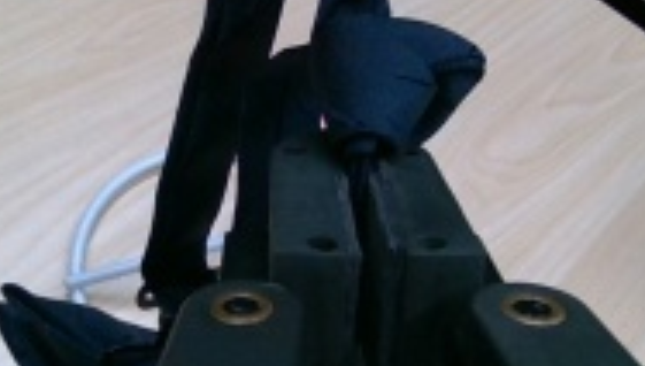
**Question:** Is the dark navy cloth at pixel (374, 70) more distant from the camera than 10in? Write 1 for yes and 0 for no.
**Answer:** 0

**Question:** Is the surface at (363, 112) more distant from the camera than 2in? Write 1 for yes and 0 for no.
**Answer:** 1

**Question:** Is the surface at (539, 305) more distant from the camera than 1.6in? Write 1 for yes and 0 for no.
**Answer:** 1

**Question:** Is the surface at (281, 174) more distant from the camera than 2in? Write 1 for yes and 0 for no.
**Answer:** 1

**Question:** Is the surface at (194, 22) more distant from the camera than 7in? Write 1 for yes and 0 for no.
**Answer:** 1

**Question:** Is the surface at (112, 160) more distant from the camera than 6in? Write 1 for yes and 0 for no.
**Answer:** 1

